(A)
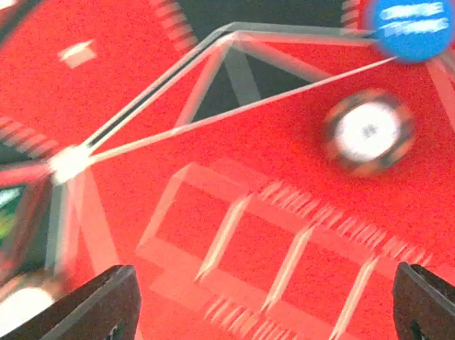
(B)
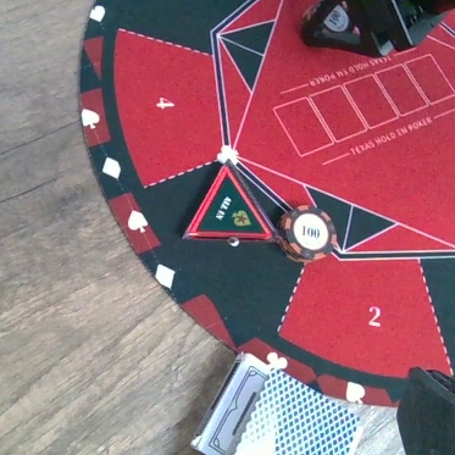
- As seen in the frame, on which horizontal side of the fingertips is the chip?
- Right
